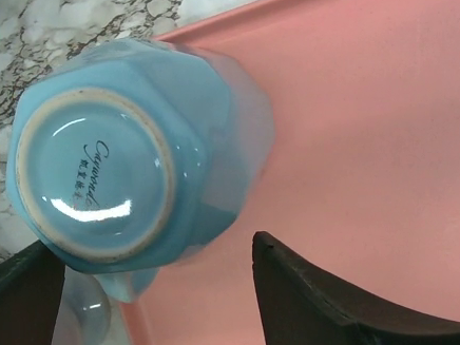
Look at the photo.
compared to the smooth pink tray @ 362,92, the upside-down mug @ 119,160 is more to the left in this shot.
the upside-down mug @ 119,160 is the destination; in depth from the camera, the smooth pink tray @ 362,92 goes closer
Vertical direction of the smooth pink tray @ 362,92 from the upside-down mug @ 119,160 in the frame: up
